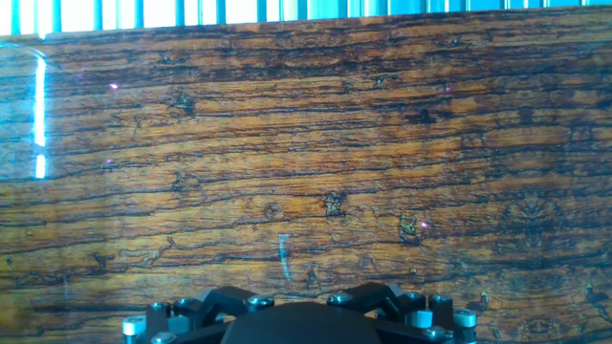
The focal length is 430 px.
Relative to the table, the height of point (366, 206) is 0.0 cm.
